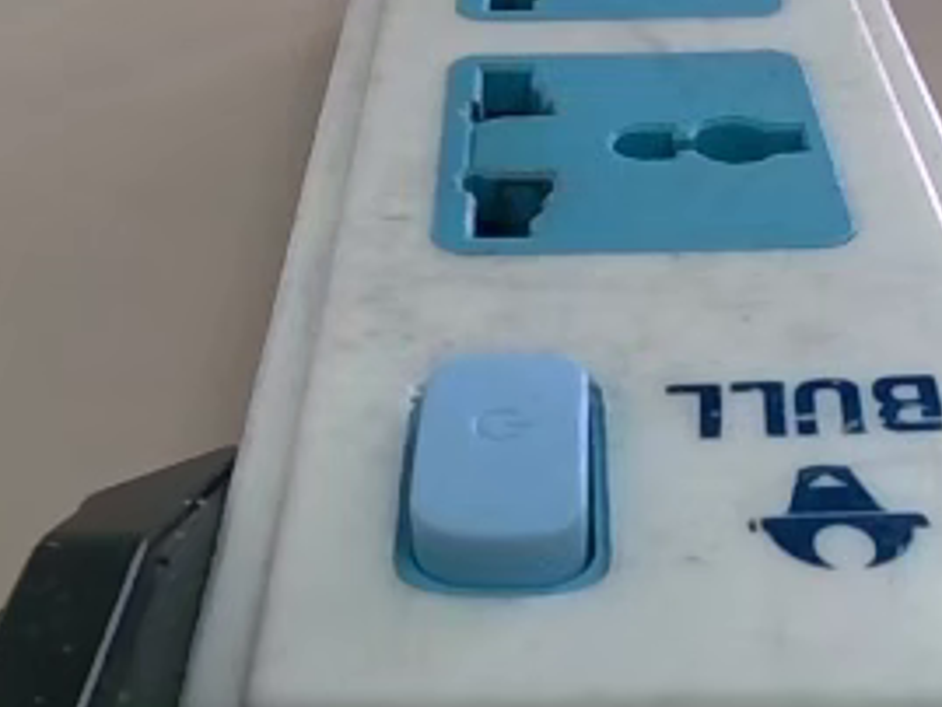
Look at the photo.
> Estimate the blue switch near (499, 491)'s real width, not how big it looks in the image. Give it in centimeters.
My estimate is 1.2 cm.
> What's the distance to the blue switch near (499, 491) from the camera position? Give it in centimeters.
8.3 cm or so.
